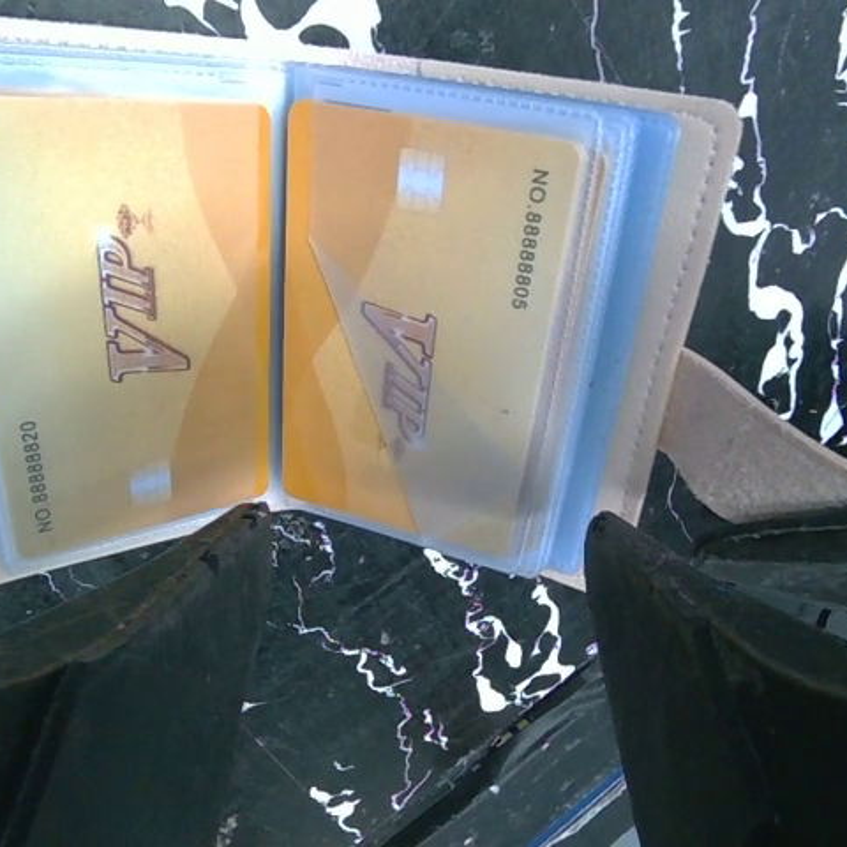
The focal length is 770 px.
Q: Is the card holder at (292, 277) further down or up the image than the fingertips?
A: up
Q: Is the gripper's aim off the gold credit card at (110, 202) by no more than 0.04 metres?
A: nope
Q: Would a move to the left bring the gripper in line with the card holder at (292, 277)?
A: yep
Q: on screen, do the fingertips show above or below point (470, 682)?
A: above
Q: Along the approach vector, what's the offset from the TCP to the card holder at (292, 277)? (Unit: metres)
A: 0.038 metres
